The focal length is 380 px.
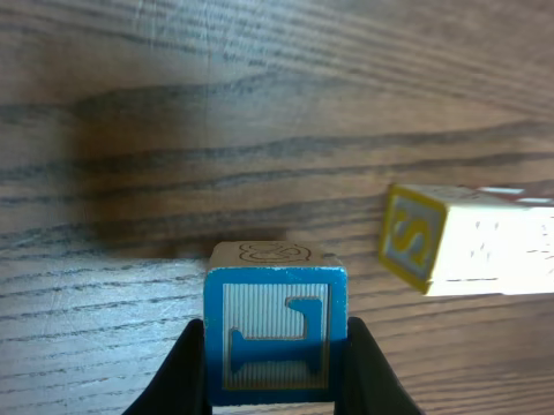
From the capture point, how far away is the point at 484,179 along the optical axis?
5.75 inches

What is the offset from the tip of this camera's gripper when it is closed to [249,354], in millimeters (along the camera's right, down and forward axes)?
(-3, -4, -20)

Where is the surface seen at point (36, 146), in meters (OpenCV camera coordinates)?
(-0.064, -0.016, 0.097)

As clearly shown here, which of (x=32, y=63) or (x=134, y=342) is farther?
(x=134, y=342)

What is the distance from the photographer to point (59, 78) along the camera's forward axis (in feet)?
0.310

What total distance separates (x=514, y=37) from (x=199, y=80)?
0.111 metres

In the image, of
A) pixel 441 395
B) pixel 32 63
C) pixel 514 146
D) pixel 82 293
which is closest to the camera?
pixel 32 63

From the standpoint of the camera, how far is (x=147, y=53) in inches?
3.90

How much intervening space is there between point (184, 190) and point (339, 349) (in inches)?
2.52

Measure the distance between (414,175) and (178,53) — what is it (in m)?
0.089

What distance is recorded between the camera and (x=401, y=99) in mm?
125

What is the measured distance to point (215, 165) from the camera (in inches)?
4.46

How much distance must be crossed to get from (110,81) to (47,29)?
0.059 feet

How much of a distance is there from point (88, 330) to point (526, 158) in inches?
6.77

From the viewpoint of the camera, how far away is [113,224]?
0.109 meters

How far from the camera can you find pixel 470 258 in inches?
4.50

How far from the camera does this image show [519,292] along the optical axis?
0.125m

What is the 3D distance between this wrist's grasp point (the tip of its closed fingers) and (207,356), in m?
0.024

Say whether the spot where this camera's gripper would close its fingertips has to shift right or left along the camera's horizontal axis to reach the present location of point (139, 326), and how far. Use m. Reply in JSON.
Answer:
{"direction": "left", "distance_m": 0.042}

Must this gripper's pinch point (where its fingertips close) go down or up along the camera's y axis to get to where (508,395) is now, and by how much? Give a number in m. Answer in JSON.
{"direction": "down", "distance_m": 0.063}

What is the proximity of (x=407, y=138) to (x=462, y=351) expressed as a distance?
0.105 meters

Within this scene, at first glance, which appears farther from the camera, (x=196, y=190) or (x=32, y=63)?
(x=196, y=190)

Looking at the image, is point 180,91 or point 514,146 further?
point 514,146

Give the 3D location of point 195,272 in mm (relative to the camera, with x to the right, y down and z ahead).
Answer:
(-26, 21, 121)

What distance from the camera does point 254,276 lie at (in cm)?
7.4

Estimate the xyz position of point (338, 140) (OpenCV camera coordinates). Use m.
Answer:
(0.020, -0.022, 0.123)

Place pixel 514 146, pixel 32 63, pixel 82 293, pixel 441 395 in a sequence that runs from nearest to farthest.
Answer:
pixel 32 63 → pixel 82 293 → pixel 514 146 → pixel 441 395
